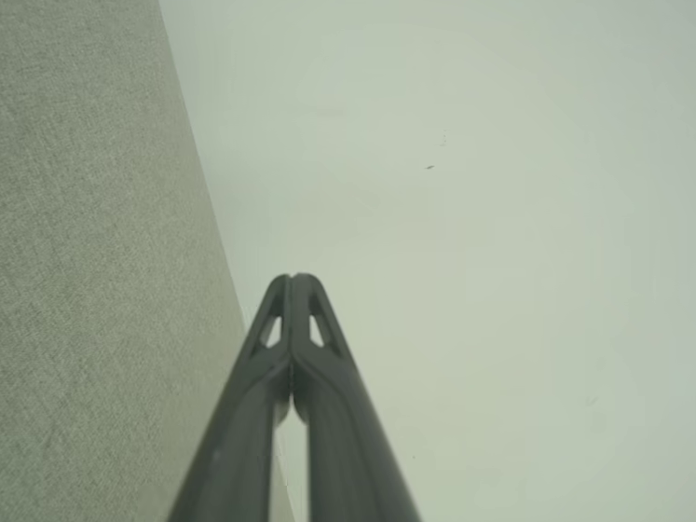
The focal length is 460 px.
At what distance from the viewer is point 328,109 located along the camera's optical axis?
51.4 centimetres

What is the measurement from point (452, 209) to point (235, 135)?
11.01 inches

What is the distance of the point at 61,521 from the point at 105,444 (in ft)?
0.121

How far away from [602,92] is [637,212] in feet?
0.511

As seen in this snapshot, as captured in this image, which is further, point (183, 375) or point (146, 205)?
point (183, 375)

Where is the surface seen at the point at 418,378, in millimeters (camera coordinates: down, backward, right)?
(178, -717, 103)

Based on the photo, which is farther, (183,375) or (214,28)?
(214,28)

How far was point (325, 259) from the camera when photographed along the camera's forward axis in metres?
0.613

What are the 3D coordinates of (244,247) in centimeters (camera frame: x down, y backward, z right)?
(-1.8, -60.3, -14.2)

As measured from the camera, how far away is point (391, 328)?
671mm

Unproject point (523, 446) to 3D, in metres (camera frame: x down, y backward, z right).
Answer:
(0.290, -0.762, 0.270)

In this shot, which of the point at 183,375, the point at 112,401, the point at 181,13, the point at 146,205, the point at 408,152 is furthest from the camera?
the point at 408,152

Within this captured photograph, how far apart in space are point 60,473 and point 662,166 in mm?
635

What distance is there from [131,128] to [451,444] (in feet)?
2.307

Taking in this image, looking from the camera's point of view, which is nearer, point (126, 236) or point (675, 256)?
point (126, 236)

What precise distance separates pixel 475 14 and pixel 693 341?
532 mm

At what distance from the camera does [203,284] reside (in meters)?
0.331

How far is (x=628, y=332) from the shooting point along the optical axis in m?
0.666

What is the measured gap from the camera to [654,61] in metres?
0.498

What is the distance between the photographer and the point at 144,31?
26.2cm

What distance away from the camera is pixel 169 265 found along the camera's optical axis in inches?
10.87

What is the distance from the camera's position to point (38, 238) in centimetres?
16.7

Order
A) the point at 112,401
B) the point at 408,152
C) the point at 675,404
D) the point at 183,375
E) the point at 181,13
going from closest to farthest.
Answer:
1. the point at 112,401
2. the point at 183,375
3. the point at 181,13
4. the point at 408,152
5. the point at 675,404
